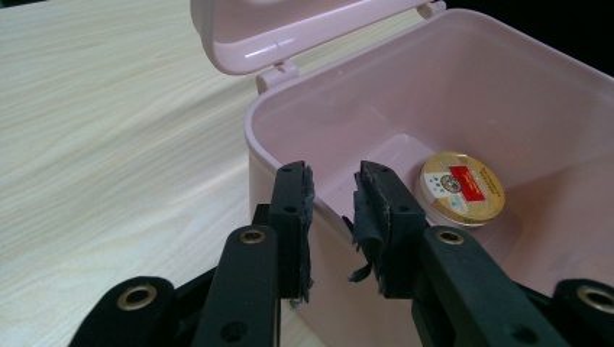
Q: distance between the surface at <325, 256> and the surface at <251, 149> (millimeters)? A rough figure will do. 47
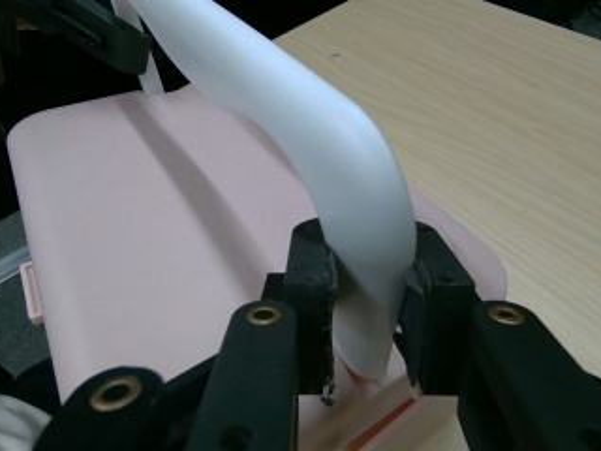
Q: distance between the surface at <331, 96> and the surface at <385, 258> (millimeters)? A rough figure will do. 35
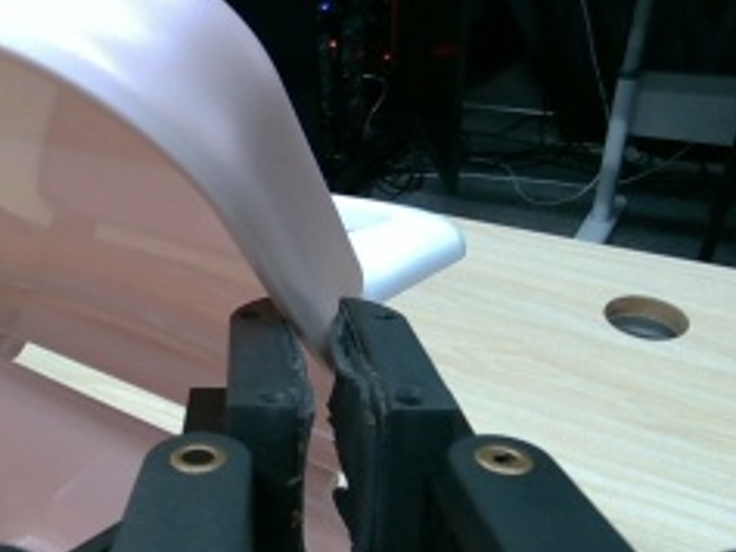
Q: distance between the surface at <548, 10> and the surface at <563, 271> (millimeters)? A rough figure will do. 1595
